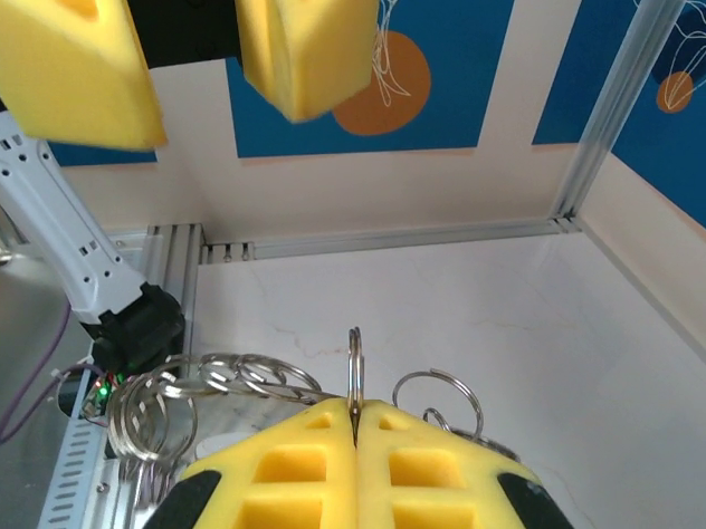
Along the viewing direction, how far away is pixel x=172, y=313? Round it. 47 cm
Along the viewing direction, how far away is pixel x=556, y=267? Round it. 75 cm
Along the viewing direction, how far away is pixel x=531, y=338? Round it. 63 cm
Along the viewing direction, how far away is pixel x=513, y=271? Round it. 74 cm
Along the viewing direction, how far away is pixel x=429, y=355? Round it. 60 cm
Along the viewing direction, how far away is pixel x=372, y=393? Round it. 55 cm
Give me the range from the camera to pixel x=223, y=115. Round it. 65 cm
